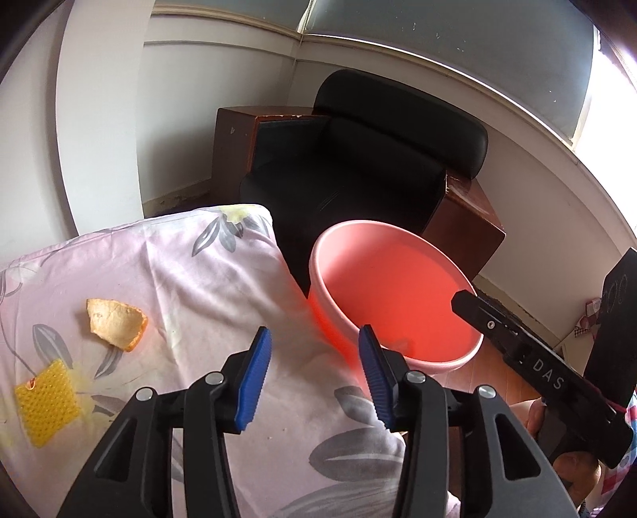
Looking at the floral sheet seen at x=191, y=279 and the orange peel seen at x=116, y=324, the camera sits closer to the orange peel.
Given pixel x=360, y=119 and pixel x=366, y=205, the farther one from the lens is pixel x=360, y=119.
Pixel x=178, y=123 is at a depth of 83cm.
Pixel x=430, y=256 has a depth from the camera of 34cm.
Taking depth into account, the orange peel seen at x=116, y=324 and the floral sheet seen at x=191, y=279 are 9cm apart.
Relative to the camera, pixel x=418, y=110 sits at a depth of 81cm.
Measured in 3D, the distance from pixel x=194, y=337 to pixel x=178, y=123 is 109cm.
